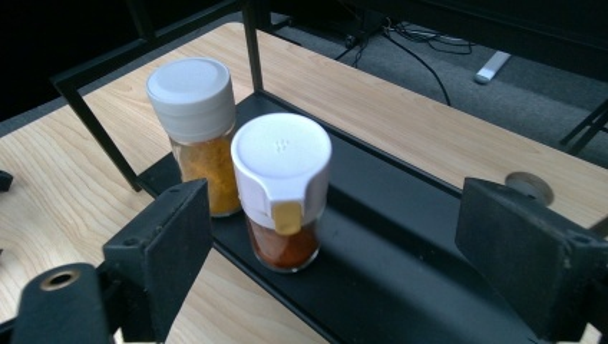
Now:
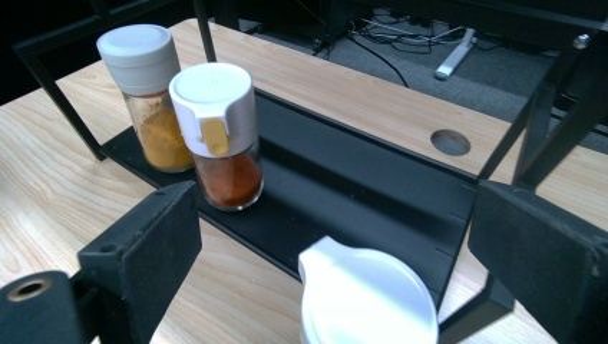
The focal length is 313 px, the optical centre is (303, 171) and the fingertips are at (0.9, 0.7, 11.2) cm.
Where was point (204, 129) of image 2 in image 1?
[275, 212]
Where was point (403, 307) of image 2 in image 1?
out of view
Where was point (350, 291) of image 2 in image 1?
out of view
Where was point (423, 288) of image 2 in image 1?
out of view
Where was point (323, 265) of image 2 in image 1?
out of view
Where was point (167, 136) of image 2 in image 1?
[213, 178]
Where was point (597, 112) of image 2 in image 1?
out of view
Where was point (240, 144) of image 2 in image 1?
[309, 215]
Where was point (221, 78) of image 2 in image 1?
[293, 137]
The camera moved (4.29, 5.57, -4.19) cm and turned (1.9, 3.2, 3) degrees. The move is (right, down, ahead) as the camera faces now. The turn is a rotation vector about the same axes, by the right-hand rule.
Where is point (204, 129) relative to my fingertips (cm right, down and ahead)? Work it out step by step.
Match in image 1: (275, 212)
Lens distortion: small
With the camera's turn undone = (275, 212) rotated by (-1.9, -3.2, -3) degrees = (260, 225)
Shift in y = 225 - 129 = 96 px
Pixels from centre = 225 - 171 = 54 px
Depth = (focal length · move down - pixels from centre · move ahead) / shift = (313 · 5.57 - 54 · (-4.19)) / 96 = (1743.41 - (-226.26)) / 96 = 1969.67 / 96 = 20.5 cm
Right of the camera = (x - centre x) · depth / focal length = (204 - 303) · 20.5 / 313 = -6.5 cm
Down from the camera = (y - centre y) · depth / focal length = (129 - 171) · 20.5 / 313 = -2.8 cm
Offset = (right, down, depth) - fingertips = (-6.5, -2.8, 20.5) - (0.9, 0.7, 11.2) = (-7.4, -3.5, 9.3) cm
Between the fingers? no
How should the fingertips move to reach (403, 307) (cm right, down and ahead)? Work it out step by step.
Match in image 1: out of view, so can't triangulate
Estimated depth ≈ 13.7 cm
Right of the camera = (x - centre x) · depth / focal length = (403 - 303) · 13.7 / 313 = 4.4 cm
Down from the camera = (y - centre y) · depth / focal length = (307 - 171) · 13.7 / 313 = 6.0 cm
Offset = (right, down, depth) - fingertips = (4.4, 6.0, 13.7) - (0.9, 0.7, 11.2) = (3.5, 5.3, 2.5) cm
Between the fingers? no
